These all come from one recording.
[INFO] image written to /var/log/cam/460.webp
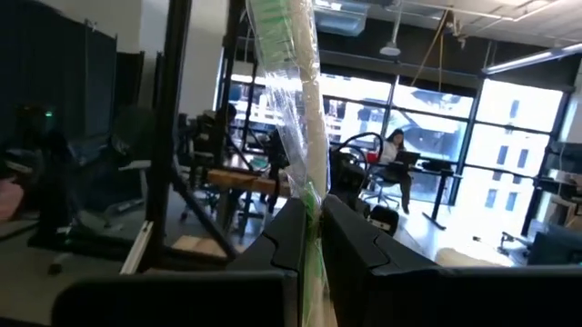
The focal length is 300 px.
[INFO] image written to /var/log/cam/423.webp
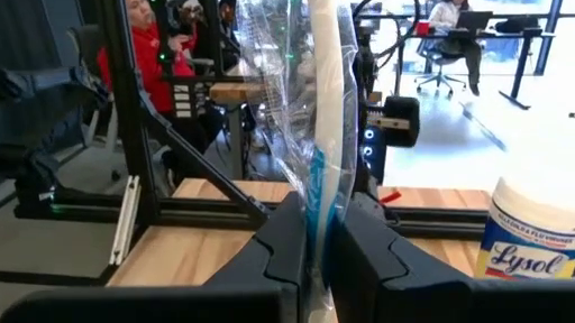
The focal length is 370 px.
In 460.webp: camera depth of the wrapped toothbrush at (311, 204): 0.3 ft
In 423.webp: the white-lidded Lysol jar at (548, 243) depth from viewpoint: 1.2 ft
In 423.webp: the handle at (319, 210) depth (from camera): 0.3 ft
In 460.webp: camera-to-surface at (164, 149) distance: 2.0 ft
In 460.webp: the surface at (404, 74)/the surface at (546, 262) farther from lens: the surface at (404, 74)
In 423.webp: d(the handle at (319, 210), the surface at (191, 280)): 1.7 ft
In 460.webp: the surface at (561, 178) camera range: 10.4 ft
